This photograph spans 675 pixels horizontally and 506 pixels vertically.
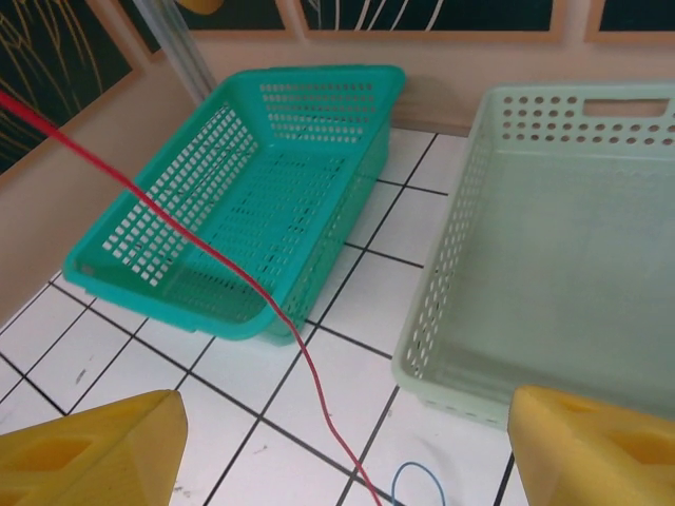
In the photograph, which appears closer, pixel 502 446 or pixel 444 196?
pixel 502 446

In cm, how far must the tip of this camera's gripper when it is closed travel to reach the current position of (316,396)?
29.1

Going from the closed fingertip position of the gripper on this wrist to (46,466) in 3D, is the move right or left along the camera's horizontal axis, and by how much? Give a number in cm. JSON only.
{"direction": "left", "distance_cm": 5.2}

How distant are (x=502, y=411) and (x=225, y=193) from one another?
0.44 metres

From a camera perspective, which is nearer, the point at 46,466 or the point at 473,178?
the point at 46,466

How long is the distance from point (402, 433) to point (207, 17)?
2.155ft

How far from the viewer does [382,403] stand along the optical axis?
35.1cm

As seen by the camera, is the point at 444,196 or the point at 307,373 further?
the point at 444,196

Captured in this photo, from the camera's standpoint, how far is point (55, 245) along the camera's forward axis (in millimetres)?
632

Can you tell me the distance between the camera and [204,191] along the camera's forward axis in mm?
534

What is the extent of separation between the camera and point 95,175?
658mm

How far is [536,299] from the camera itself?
1.193 ft

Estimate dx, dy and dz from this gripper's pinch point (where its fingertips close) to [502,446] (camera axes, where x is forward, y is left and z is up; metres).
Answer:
(0.214, -0.121, -0.106)

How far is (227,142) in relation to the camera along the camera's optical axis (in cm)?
55.8

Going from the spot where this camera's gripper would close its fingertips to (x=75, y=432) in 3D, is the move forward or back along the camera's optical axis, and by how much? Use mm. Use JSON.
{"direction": "back", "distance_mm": 21}

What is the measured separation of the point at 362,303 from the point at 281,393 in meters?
0.12

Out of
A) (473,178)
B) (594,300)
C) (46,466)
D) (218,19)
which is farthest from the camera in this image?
(218,19)

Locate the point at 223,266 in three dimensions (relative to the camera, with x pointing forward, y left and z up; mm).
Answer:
(496, 136, -10)

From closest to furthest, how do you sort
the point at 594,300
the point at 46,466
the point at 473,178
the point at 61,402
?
the point at 46,466 → the point at 594,300 → the point at 473,178 → the point at 61,402

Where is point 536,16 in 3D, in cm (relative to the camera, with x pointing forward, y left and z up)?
(40.7, -19.7, 23.8)

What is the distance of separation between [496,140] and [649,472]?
0.46 m

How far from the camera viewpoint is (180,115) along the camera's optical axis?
2.487 feet

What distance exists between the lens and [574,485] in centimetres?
6.9

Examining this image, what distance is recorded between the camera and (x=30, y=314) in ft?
1.78

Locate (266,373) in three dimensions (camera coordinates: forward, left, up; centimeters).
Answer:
(39.7, 6.8, -11.1)

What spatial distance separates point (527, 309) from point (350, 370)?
16.5 centimetres

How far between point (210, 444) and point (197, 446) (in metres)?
0.01
